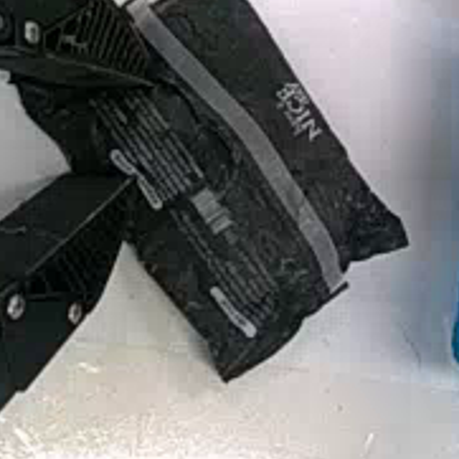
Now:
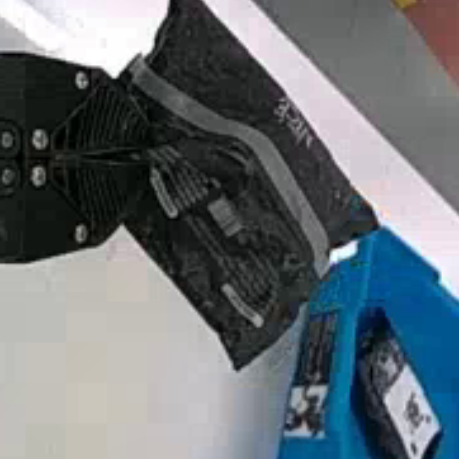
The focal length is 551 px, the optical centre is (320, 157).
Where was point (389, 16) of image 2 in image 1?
out of view
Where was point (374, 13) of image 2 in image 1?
out of view
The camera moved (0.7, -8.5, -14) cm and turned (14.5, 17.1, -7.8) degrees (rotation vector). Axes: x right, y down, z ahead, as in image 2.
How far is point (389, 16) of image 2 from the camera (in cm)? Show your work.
Same point in image 1: out of view, so can't triangulate
Depth ≈ 257.0 cm
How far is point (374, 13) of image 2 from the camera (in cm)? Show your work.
Same point in image 1: out of view, so can't triangulate
Depth ≈ 244.8 cm
